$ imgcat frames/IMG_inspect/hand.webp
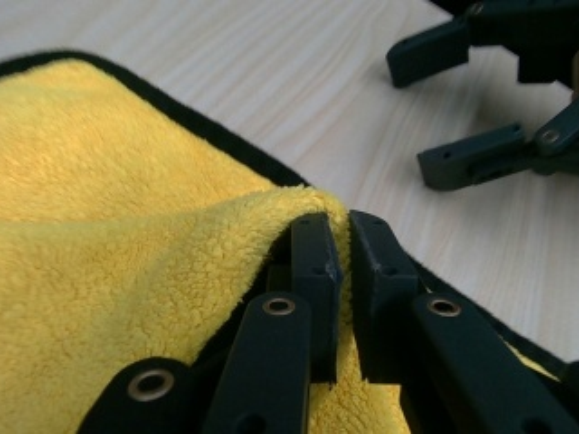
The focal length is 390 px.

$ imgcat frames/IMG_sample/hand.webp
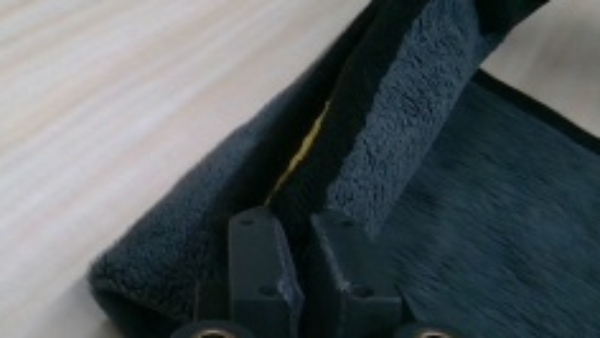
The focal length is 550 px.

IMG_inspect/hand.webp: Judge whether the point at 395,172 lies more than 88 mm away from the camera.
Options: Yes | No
Yes
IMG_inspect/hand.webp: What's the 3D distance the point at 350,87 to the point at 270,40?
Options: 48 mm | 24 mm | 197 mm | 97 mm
48 mm
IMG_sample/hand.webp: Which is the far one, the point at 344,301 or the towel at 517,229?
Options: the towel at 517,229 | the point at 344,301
the towel at 517,229
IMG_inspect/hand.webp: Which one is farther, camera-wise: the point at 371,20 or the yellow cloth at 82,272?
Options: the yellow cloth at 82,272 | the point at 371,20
the point at 371,20
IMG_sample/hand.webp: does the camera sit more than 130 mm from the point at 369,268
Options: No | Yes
No
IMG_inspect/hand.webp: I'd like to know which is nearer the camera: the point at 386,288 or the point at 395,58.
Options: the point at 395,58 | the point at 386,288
the point at 386,288
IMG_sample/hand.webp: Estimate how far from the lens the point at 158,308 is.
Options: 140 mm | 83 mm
140 mm
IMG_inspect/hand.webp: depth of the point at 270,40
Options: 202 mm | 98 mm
202 mm
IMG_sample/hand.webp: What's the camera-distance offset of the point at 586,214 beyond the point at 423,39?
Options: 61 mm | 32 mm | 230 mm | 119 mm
61 mm
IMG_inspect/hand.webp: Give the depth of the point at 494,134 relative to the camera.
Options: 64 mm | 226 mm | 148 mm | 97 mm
148 mm
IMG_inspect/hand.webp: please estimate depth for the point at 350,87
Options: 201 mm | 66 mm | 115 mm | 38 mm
201 mm
